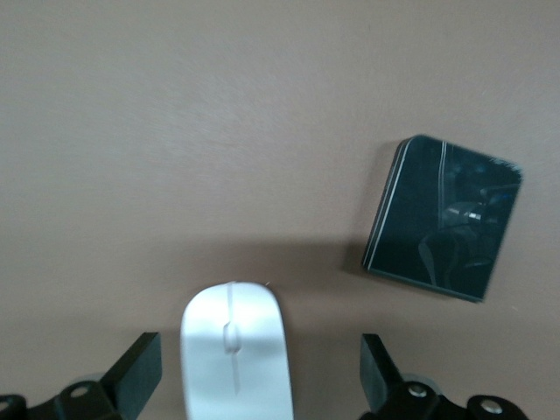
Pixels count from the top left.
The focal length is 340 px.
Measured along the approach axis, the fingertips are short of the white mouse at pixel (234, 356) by 25 mm.
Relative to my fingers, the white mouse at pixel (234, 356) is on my left.
